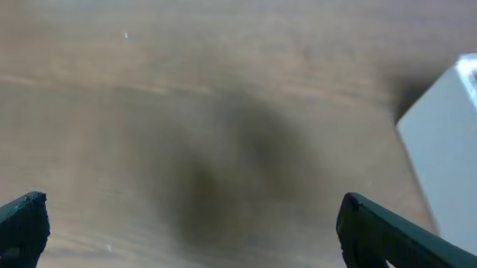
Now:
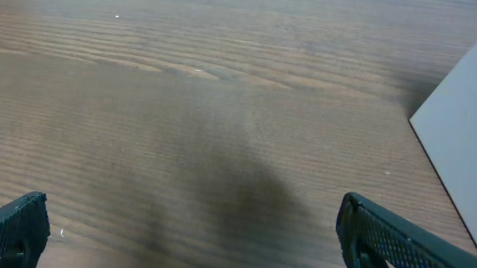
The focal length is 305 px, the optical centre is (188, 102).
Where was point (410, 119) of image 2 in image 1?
[396, 124]
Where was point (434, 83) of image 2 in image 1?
[423, 85]
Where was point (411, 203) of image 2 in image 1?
[390, 205]
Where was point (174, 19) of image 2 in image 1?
[179, 32]
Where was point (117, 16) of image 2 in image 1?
[126, 35]
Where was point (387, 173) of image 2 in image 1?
[372, 178]
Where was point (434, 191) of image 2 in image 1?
[411, 193]
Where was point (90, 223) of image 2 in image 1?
[129, 239]
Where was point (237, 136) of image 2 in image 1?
[242, 153]
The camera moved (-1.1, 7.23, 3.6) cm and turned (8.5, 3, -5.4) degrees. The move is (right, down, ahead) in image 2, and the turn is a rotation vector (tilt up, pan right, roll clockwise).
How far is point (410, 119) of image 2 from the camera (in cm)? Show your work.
Same point in image 1: (396, 124)
Lens distortion: small
Corrected for the turn = (396, 124) rotated by (-8.5, -3, 5.4) degrees = (373, 188)
Parallax in y = 188 − 119 = 69 px
Pixels from centre = 188 − 102 = 86 px
Depth = (focal length × move down − pixels from centre × move ahead) ÷ parallax = (305 × 7.23 − 86 × 3.6) ÷ 69 = (2205.15 − 309.6) ÷ 69 = 1895.55 ÷ 69 = 27.5 cm
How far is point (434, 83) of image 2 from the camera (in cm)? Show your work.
Same point in image 1: (423, 85)
Lens distortion: small
Corrected for the turn = (423, 85) rotated by (-8.5, -3, 5.4) degrees = (399, 151)
Parallax in y = 151 − 83 = 68 px
Pixels from centre = 151 − 102 = 49 px
Depth = (focal length × move down − pixels from centre × move ahead) ÷ parallax = (305 × 7.23 − 49 × 3.6) ÷ 68 = (2205.15 − 176.4) ÷ 68 = 2028.75 ÷ 68 = 29.8 cm
